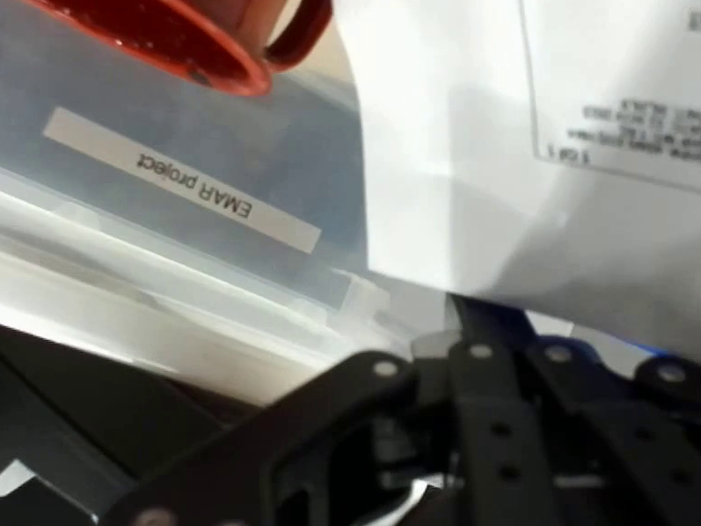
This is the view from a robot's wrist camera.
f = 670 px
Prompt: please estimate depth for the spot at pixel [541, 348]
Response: 0.128 metres, roughly.

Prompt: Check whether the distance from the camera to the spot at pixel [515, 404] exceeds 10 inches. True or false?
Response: false

